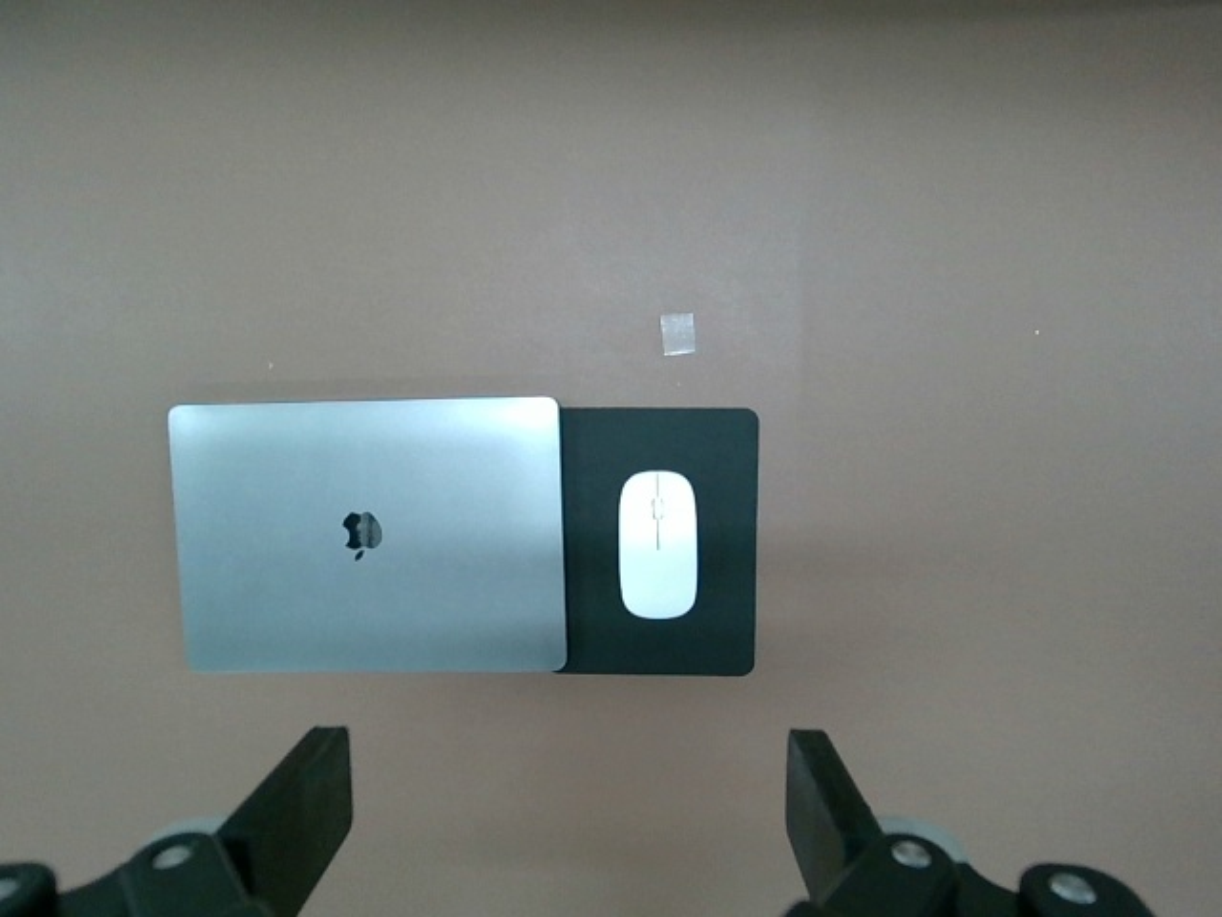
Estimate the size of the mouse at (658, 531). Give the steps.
Actual span ≈ 11.4 cm
Edges: (658, 470), (658, 618)
Span in pixels = 618 - 470 = 148 px
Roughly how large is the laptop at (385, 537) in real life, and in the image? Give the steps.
Actual span ≈ 29.8 cm
Edges: (179, 542), (563, 533)
Span in pixels = sqrt((563 - 179)^2 + (542 - 533)^2) = 384 px
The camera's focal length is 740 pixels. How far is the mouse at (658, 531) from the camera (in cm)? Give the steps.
Distance from the camera = focal length * actual span / span in pixels = 740 * 11.4 / 148 = 57.0 cm
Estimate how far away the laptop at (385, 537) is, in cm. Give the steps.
Distance from the camera = focal length * actual span / span in pixels = 740 * 29.8 / 384 = 57.4 cm
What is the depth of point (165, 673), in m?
0.596
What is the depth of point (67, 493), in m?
0.586
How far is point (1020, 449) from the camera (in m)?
0.551
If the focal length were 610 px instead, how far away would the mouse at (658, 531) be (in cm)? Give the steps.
Distance from the camera = focal length * actual span / span in pixels = 610 * 11.4 / 148 = 47.0 cm
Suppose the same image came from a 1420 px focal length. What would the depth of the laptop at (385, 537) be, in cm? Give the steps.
Distance from the camera = focal length * actual span / span in pixels = 1420 * 29.8 / 384 = 110.2 cm
